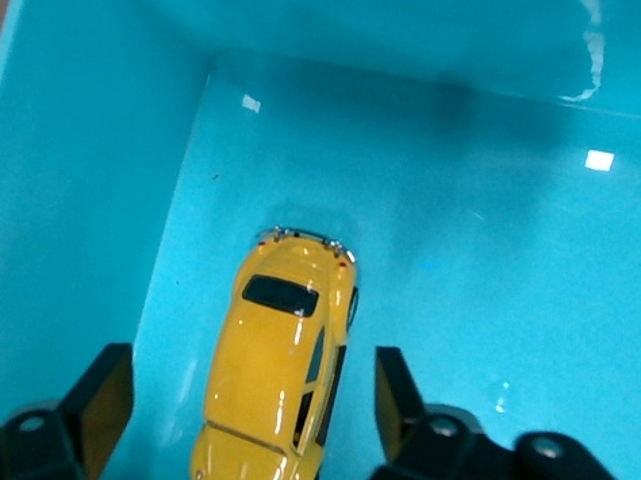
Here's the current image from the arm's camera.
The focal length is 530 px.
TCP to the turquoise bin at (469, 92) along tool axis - 0.047 metres
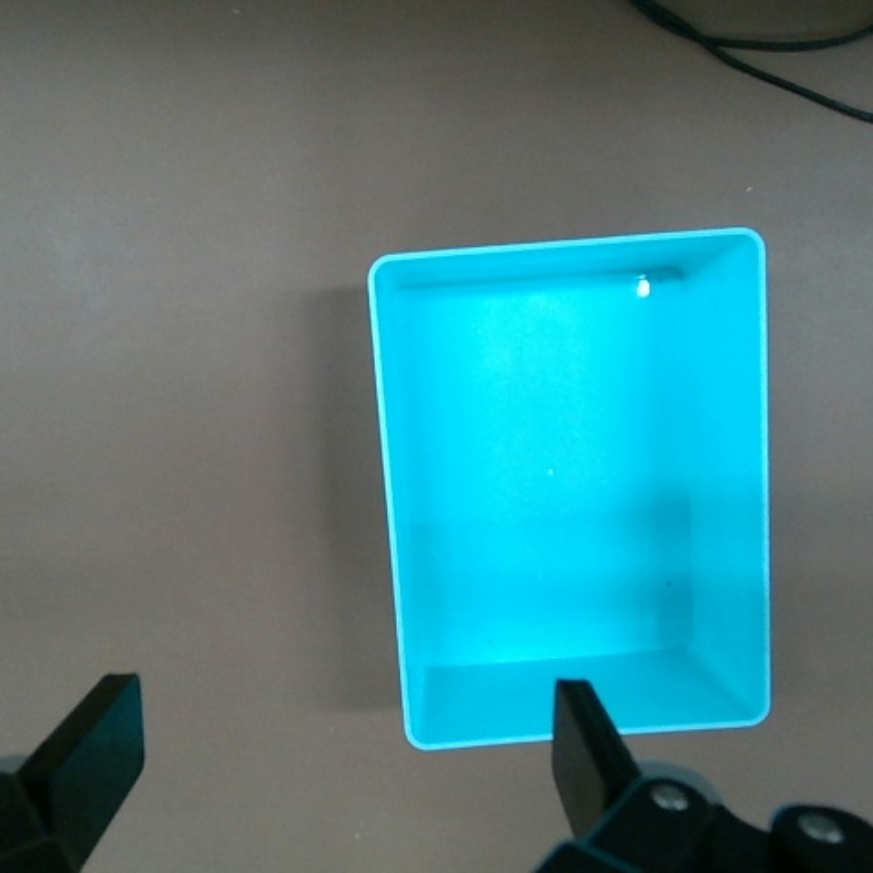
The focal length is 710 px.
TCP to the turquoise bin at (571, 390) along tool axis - 0.370 metres
